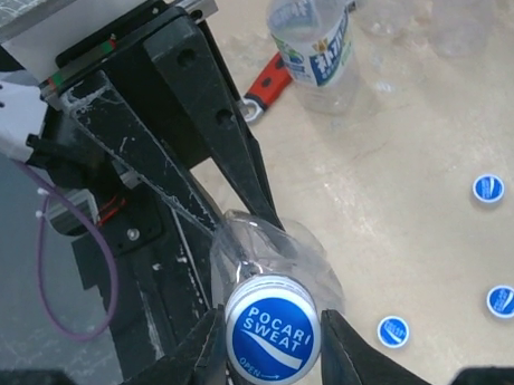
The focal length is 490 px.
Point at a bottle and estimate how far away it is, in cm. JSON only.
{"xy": [308, 7], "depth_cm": 41.4}
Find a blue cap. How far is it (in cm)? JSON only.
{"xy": [503, 299], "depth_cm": 43.7}
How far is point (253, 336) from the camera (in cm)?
13.3
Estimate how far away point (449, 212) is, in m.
0.490
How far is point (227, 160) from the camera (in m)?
0.220
